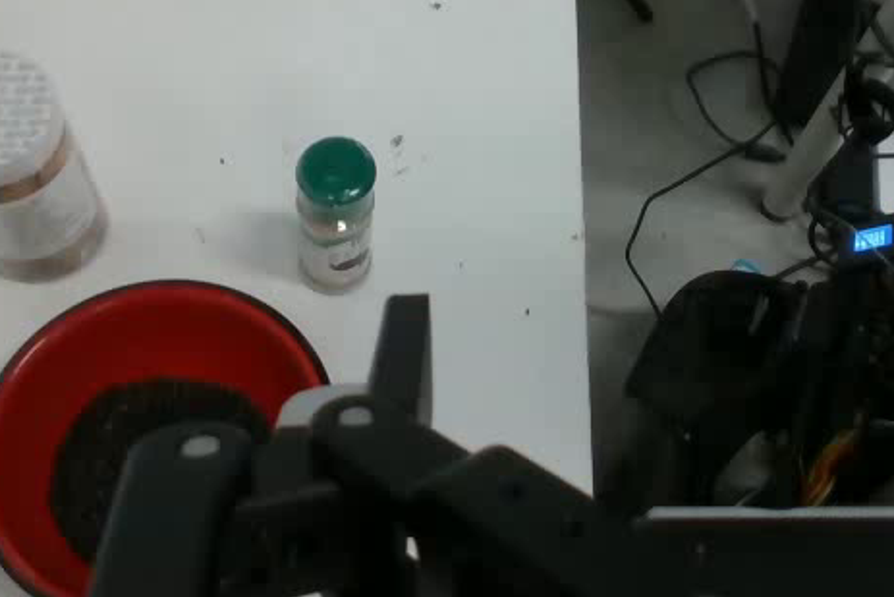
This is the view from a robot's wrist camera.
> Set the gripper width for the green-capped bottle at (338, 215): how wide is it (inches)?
1.4 in
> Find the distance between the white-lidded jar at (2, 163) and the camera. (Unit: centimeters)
50.3 cm
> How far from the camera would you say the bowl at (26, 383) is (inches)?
20.6 in
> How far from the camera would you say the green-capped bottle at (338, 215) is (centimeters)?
54.3 cm
